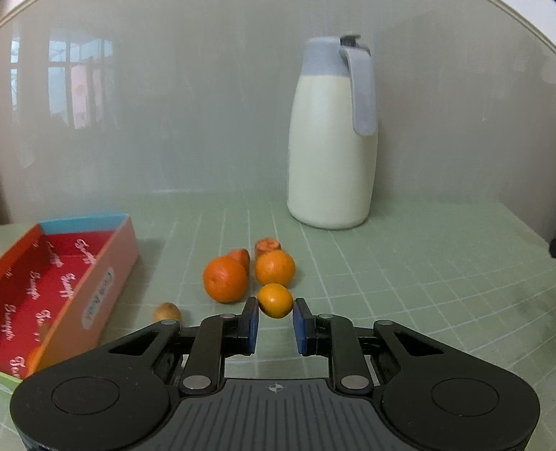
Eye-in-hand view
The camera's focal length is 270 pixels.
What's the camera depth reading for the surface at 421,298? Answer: It's roughly 24.6 cm from the lens.
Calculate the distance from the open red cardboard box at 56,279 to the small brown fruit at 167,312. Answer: About 19.2 cm, straight-line.
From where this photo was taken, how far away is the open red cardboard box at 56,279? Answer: Around 24.9 cm.
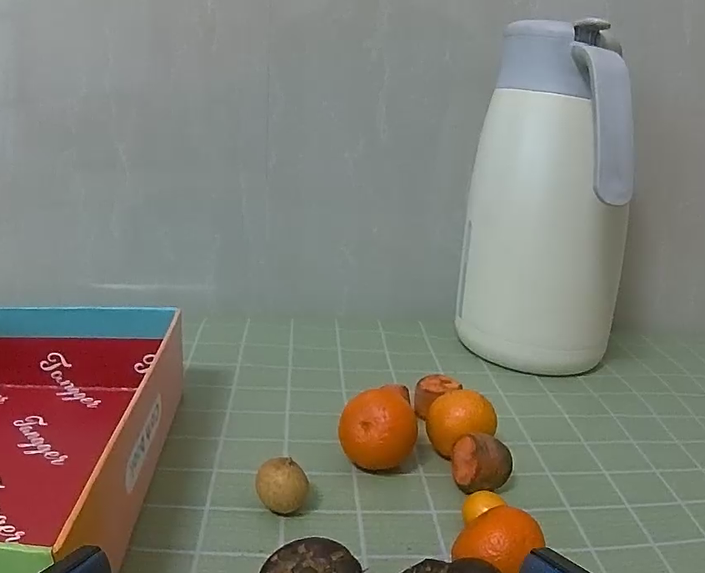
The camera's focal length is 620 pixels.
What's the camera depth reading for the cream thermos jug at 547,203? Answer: It's roughly 42.2 cm from the lens.
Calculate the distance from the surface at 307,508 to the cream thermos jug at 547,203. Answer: About 26.7 cm, straight-line.
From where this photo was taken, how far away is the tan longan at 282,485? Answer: Around 27.1 cm.
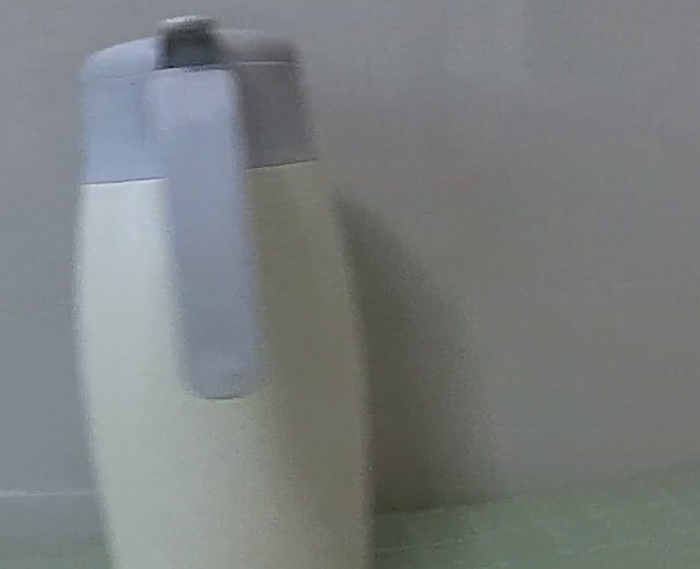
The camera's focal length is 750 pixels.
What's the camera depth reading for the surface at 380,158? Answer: It's roughly 42.1 cm from the lens.
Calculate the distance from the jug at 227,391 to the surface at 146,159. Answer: About 9.9 cm, straight-line.
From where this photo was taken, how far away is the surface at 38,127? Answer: Around 39.0 cm.
